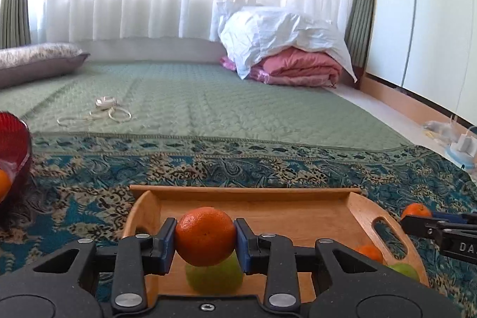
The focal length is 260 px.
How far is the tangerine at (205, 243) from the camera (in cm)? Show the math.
Physical span: about 3.0 cm
Edge pixels: (205, 207), (205, 266)
Span in pixels = 266 - 207 = 59 px
Depth = focal length * physical span / span in pixels = 260 * 3.0 / 59 = 13.2 cm
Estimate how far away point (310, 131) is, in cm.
71.3
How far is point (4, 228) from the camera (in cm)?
26.6
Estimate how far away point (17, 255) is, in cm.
23.6
